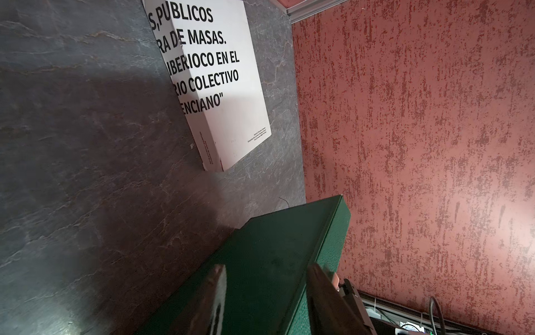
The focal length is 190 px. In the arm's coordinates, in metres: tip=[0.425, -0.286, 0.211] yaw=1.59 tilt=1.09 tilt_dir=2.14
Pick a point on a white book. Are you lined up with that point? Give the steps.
White book: at (201, 29)
Where the gripper would land if lowered vertically: (106, 220)
Gap right in the picture ≈ 0.082 m
Gap up in the picture ≈ 0.220 m
Picture right, in the arm's axes = (cos(yaw), sin(yaw)) = (cos(1.59), sin(1.59)) = (-0.019, 1.000)
Picture up, in the arm's axes = (-sin(yaw), cos(yaw)) = (-1.000, -0.019)
Move = gap right * picture right + gap up * picture up = 0.082 * (-0.019, 1.000) + 0.220 * (-1.000, -0.019) = (-0.222, 0.078) m
New position = tip + move = (0.425, -0.286) + (-0.222, 0.078) = (0.203, -0.208) m
Length of the move = sqrt((-0.222)^2 + 0.078^2) = 0.235 m
Lined up (within 0.02 m)? 0.235 >= 0.02, so no
